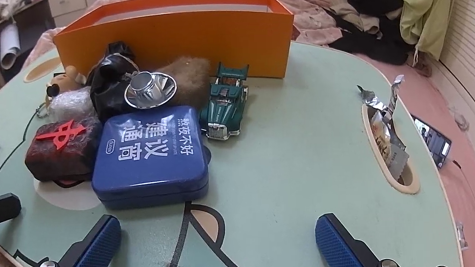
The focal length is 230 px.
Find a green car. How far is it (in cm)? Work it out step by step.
Position in the image: (221, 117)
Opposite edges: (209, 97), (244, 105)
Apparent size = √((244 − 209)² + (105 − 97)²) = 36 px
Actual size ≈ 2.7 cm
Depth = focal length × actual size ÷ apparent size = 230 × 2.7 ÷ 36 = 17.2 cm
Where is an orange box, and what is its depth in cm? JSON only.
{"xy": [236, 29], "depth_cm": 17.7}
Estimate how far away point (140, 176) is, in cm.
12.1
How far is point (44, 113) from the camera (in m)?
0.204
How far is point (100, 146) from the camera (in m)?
0.139
